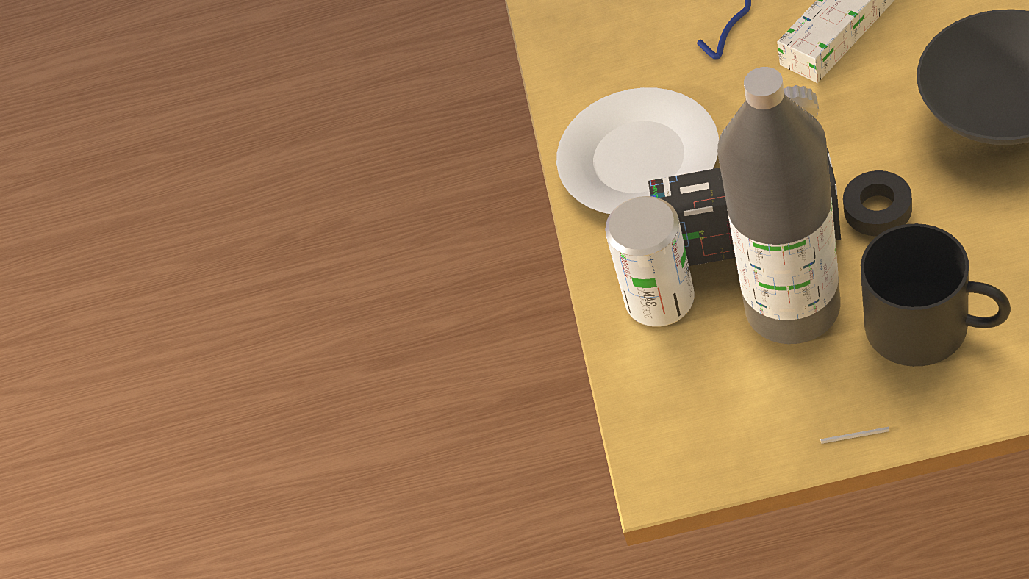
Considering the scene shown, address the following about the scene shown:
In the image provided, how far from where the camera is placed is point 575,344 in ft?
8.553

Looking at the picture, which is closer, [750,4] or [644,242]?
[644,242]

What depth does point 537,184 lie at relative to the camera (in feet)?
9.202

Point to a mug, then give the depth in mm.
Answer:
(918,281), 1535 mm

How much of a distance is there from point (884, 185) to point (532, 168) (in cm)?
128.3

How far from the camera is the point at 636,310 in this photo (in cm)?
155.8

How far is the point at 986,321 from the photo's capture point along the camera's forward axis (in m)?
1.470

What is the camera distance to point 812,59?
167.3 centimetres

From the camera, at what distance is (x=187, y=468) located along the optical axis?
8.616 ft

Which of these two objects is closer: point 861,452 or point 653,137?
point 861,452

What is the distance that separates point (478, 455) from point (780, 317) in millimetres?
1096

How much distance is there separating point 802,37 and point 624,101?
0.625 ft

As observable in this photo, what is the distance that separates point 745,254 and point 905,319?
0.146 metres

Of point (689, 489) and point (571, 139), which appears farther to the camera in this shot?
point (571, 139)

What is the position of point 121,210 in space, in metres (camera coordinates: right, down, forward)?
(-0.693, -0.139, 2.968)

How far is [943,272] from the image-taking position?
1.506 meters

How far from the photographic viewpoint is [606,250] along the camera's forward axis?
163.5 cm

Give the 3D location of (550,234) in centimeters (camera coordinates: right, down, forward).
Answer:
(5.8, -8.9, 274.0)
